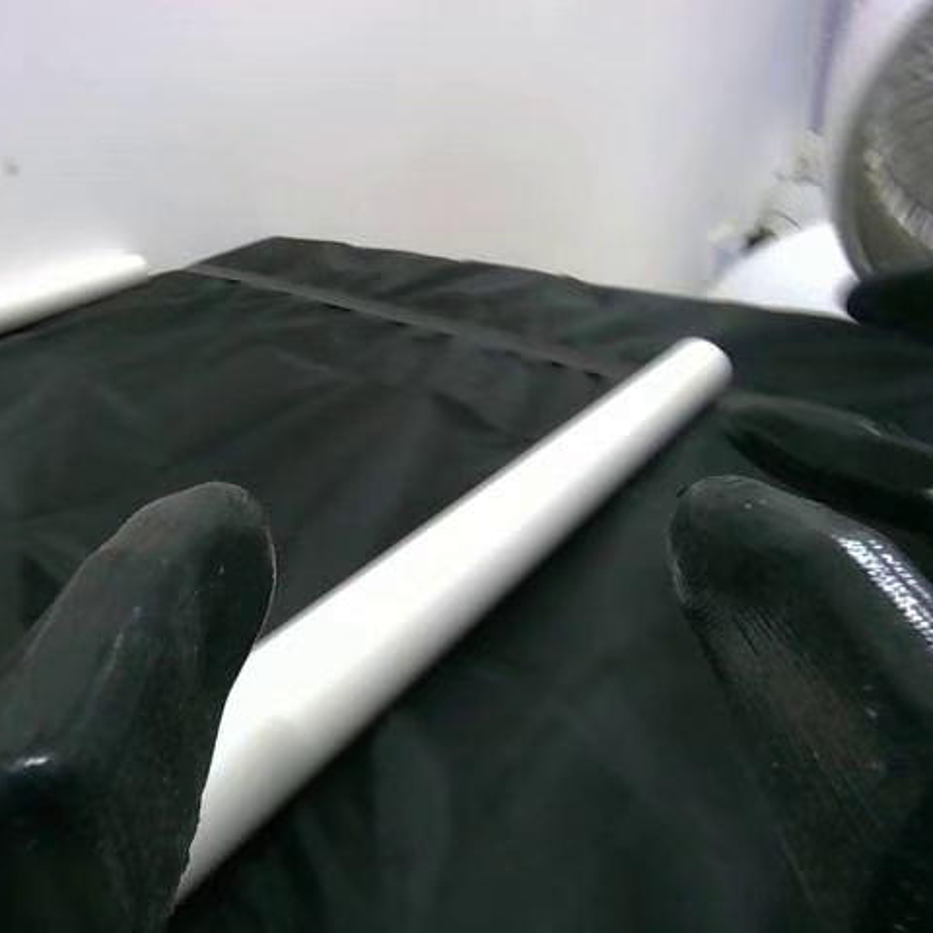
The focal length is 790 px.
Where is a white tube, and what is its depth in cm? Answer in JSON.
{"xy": [311, 685], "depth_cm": 19.6}
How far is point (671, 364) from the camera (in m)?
0.337
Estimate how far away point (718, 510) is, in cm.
9.1
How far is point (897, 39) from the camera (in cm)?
38.4
